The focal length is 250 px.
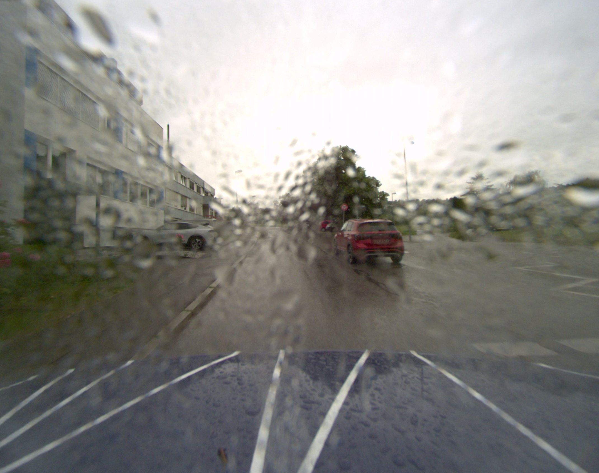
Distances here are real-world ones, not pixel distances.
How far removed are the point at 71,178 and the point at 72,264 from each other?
6724 mm

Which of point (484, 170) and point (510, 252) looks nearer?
point (510, 252)

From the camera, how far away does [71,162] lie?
33.2 feet

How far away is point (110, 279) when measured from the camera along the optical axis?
234 inches

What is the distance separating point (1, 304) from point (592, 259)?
16360 millimetres

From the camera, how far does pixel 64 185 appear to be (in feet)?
27.8

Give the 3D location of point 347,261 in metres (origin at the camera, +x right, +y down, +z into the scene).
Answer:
(1.87, 0.99, 10.30)

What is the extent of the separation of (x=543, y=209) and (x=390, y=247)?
1577 inches

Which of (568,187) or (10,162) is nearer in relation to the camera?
(10,162)

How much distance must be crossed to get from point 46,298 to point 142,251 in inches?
348

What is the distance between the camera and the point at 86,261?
925 centimetres

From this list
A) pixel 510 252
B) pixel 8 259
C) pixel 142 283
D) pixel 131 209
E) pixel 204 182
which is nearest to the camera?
pixel 8 259

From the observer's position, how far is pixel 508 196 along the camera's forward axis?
195 feet

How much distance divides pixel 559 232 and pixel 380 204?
3039cm

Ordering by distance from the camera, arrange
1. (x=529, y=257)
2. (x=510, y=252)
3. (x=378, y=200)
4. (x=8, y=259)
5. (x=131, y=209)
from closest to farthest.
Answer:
1. (x=8, y=259)
2. (x=529, y=257)
3. (x=510, y=252)
4. (x=131, y=209)
5. (x=378, y=200)

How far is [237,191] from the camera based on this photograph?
27193 mm

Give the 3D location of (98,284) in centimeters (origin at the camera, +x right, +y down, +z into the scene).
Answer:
(-473, 113, 570)

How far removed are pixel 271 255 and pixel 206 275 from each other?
5577 millimetres

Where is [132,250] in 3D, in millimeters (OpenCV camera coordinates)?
(-8280, 683, 12075)

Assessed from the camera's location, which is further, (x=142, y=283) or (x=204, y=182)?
(x=204, y=182)

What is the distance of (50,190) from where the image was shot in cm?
806

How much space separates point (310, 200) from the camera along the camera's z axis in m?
32.2

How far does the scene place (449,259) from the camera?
33.6ft
